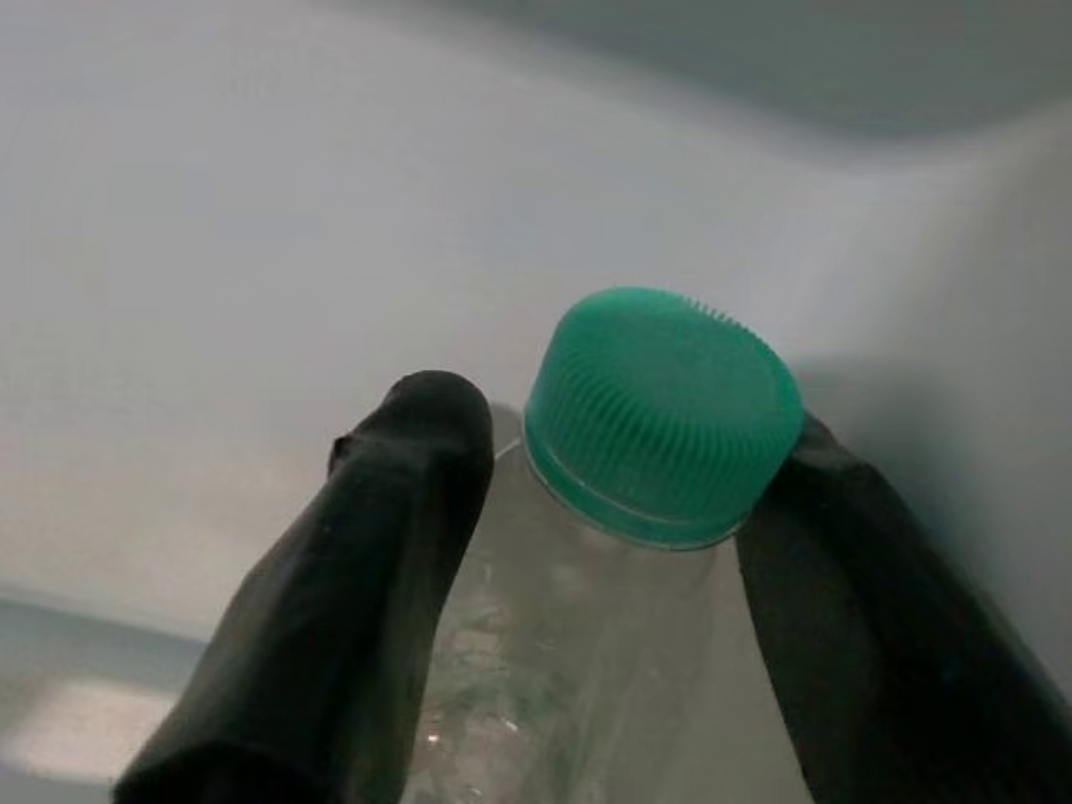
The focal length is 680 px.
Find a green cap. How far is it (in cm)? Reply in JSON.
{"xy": [664, 414], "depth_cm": 7.4}
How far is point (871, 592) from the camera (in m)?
0.063
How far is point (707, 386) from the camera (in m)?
0.079
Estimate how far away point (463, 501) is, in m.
0.074
